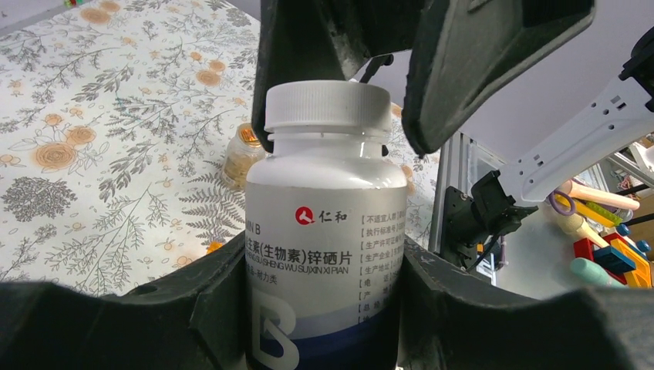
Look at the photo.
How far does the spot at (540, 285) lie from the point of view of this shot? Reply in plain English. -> 63.2 cm from the camera.
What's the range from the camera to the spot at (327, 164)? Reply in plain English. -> Its depth is about 8.6 cm.
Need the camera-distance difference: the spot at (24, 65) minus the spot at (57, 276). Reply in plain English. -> It's 11.2 cm farther away.
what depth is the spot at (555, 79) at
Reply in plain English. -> Its depth is about 68.3 cm.
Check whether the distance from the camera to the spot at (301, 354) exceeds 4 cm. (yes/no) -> Yes
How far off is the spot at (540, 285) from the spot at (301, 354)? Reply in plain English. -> Just about 69.9 cm.
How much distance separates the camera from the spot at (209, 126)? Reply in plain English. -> Its depth is about 51.7 cm.
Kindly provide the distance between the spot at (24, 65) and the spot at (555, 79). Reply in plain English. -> Somewhere around 91.9 cm.
